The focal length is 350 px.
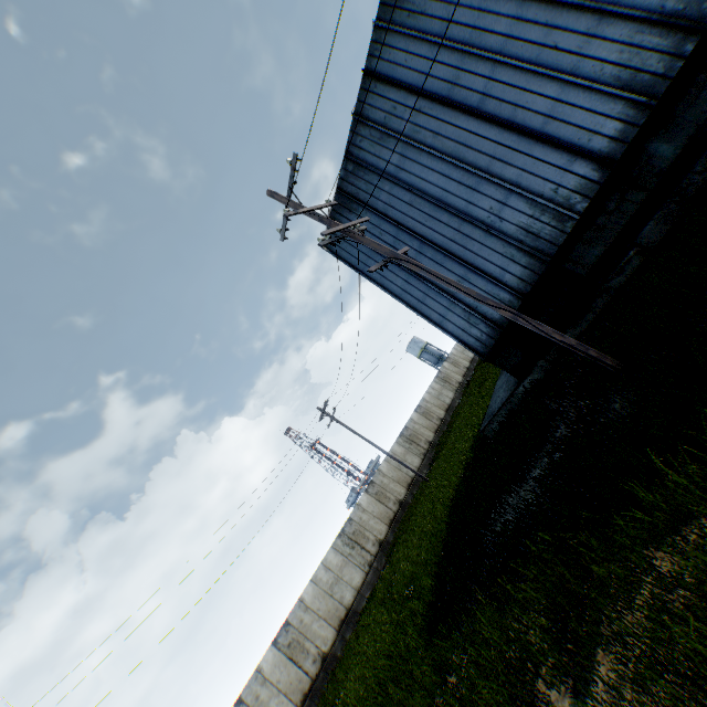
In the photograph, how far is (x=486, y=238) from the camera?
12.6 meters

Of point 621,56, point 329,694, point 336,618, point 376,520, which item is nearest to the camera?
point 621,56

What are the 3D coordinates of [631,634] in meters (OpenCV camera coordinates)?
(2.98, 3.02, 3.80)

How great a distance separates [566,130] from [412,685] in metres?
15.0

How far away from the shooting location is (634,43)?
876 cm

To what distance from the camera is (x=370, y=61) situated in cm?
1327

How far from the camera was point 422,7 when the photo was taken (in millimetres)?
11555

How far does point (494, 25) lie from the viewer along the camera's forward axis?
10477 mm

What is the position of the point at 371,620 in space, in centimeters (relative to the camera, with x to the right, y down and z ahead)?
(85, 1244, 1648)

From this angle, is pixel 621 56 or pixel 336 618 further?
pixel 336 618

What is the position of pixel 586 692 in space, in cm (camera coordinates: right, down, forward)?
(262, 381, 398)

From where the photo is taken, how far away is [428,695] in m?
7.48

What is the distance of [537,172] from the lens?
1095 centimetres

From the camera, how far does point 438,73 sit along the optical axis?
11.9 m

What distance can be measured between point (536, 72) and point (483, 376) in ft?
74.4

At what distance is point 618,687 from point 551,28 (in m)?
14.0

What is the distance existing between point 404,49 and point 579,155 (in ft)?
23.5

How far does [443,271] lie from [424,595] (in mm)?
11205

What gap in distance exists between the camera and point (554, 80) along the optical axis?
9.98 metres

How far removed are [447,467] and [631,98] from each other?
16.8 metres

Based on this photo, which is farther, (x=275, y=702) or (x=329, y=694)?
(x=275, y=702)

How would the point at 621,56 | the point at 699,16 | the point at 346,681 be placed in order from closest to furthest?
1. the point at 699,16
2. the point at 621,56
3. the point at 346,681

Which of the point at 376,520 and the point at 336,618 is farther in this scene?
the point at 376,520
